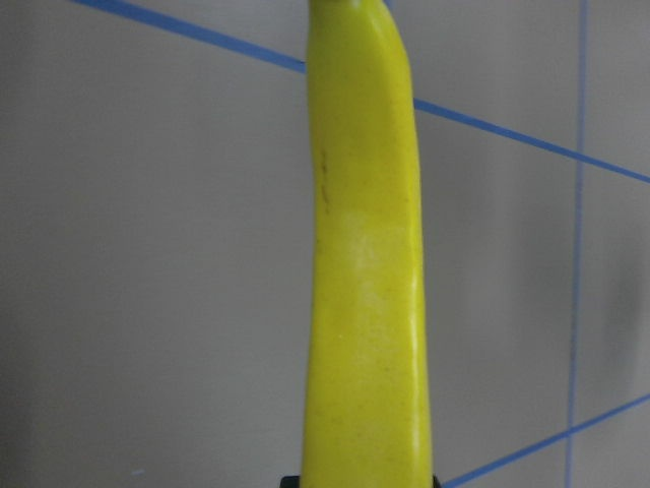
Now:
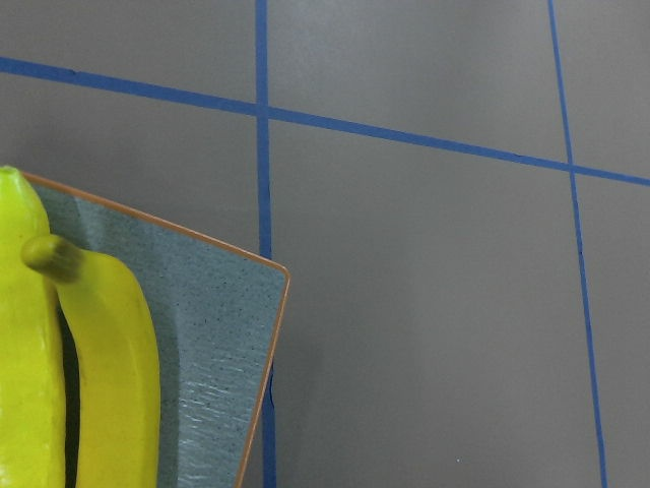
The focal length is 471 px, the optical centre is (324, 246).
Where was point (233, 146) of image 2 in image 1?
out of view
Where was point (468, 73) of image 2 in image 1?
out of view
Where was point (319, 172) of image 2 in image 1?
out of view
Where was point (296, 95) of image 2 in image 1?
out of view
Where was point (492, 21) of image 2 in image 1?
out of view
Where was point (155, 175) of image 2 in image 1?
out of view
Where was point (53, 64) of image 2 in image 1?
out of view
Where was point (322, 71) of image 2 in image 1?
out of view
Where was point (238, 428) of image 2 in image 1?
out of view
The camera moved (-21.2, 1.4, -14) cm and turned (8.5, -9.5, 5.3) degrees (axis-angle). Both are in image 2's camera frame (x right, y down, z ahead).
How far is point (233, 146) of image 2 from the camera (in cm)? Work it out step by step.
Match in image 1: out of view, so can't triangulate
Depth ~ 36.3 cm
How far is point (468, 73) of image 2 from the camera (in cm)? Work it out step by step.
Match in image 1: out of view, so can't triangulate
Depth ~ 50.6 cm
